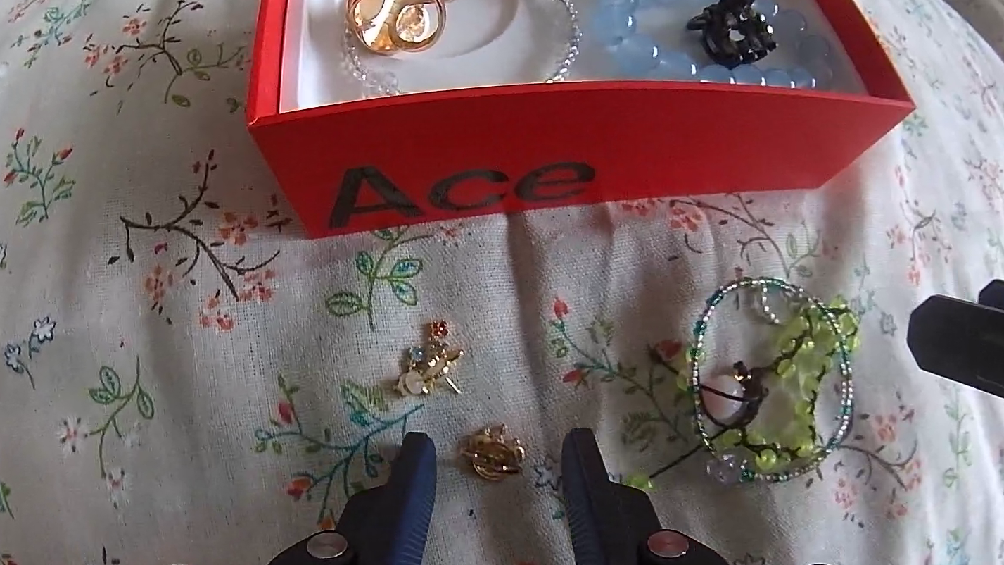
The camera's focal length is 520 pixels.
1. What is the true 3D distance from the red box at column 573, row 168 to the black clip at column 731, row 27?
Approximately 2.5 inches.
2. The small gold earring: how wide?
Approximately 0.6 inches.
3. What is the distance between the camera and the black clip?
Approximately 4.7 inches.
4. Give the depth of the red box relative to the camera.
Approximately 5.1 inches.
